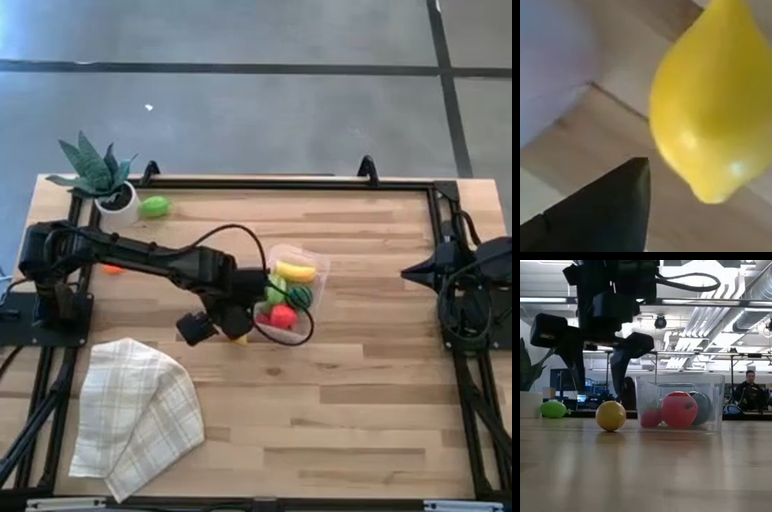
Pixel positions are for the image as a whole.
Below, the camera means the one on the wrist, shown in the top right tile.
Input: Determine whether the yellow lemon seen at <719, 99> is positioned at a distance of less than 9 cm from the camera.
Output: No.
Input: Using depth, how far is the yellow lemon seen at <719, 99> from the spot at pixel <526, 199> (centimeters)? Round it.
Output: 10 cm.
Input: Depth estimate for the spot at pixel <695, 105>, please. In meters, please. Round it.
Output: 0.12 m.
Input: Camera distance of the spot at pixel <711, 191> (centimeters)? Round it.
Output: 13 cm.
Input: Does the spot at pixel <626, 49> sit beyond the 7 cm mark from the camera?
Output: Yes.
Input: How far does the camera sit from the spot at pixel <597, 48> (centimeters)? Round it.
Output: 17 cm.
